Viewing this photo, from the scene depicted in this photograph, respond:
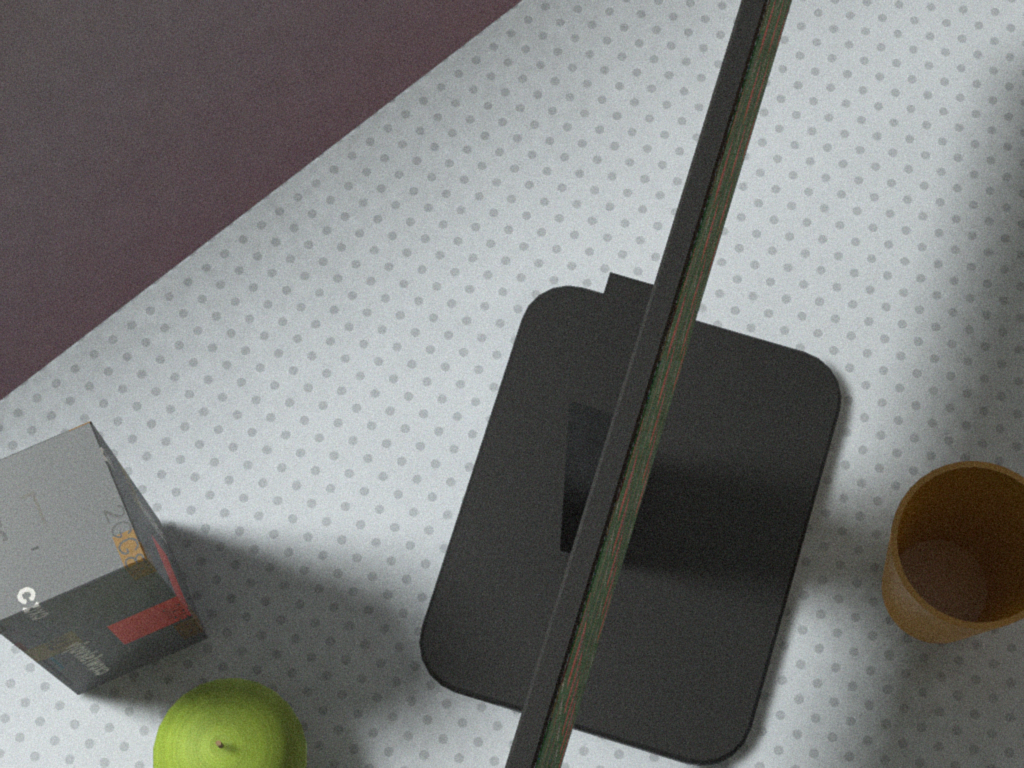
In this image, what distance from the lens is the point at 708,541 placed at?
1.12 meters

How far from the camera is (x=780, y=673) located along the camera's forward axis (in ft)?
3.66

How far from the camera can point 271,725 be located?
104.9cm

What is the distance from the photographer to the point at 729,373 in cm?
114.9

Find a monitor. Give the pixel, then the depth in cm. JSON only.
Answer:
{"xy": [692, 509], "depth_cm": 112.9}

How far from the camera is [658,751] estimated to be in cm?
109.5

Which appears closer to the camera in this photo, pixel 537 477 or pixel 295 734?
pixel 295 734

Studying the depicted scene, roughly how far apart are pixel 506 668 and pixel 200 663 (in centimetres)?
15.3

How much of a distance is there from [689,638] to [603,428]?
253 mm

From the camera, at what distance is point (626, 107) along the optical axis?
120.2cm

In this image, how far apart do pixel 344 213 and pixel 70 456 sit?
0.28 m

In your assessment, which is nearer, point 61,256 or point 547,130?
point 547,130

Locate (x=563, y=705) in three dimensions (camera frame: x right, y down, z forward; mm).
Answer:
(16, 103, 718)

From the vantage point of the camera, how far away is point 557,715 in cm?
68.7

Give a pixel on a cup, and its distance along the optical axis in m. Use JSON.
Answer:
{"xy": [957, 553], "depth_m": 1.127}

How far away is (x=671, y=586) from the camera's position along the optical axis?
3.666 feet

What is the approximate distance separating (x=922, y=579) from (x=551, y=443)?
0.650ft

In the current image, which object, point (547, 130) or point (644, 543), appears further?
point (547, 130)

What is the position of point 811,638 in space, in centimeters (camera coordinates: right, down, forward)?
(15.0, 12.7, 112.0)
